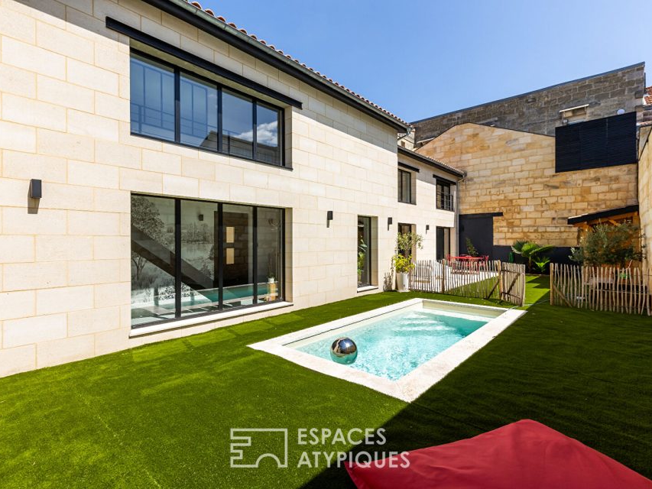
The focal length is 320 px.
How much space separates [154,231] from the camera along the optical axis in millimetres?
6346

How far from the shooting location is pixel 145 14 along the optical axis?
18.9 feet

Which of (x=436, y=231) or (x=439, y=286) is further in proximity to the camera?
(x=436, y=231)

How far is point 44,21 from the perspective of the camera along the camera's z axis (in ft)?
15.5

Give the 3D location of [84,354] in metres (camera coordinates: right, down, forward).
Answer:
(-3.84, 1.76, 5.09)

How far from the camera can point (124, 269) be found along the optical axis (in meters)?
5.54

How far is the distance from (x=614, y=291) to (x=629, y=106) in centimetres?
1566

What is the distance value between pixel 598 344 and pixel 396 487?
5829 millimetres

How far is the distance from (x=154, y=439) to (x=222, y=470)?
0.86 metres

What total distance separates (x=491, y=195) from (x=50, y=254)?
19629 mm

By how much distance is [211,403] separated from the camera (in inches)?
145

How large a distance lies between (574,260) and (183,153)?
14.5 meters

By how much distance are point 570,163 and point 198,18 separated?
707 inches

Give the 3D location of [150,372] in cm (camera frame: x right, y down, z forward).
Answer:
(-250, 183, 458)

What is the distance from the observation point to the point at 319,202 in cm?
929

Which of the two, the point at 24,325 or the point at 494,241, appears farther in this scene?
the point at 494,241

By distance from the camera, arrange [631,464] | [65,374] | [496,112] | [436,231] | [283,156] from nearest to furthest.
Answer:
[631,464], [65,374], [283,156], [436,231], [496,112]

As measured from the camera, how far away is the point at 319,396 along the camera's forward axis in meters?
3.84

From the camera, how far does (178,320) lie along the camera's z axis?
6475mm

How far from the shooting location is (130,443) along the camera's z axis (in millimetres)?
2952

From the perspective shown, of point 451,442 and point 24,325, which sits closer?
point 451,442

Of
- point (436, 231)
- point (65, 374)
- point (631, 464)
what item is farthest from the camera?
point (436, 231)

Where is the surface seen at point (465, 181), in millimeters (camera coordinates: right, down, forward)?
(8352, -3774, 19545)
